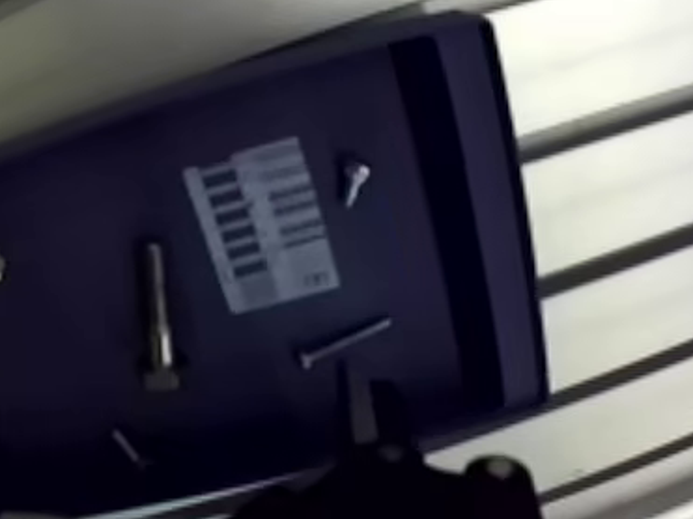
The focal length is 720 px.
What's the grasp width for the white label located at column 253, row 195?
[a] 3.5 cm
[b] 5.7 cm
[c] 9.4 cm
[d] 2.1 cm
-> [a] 3.5 cm
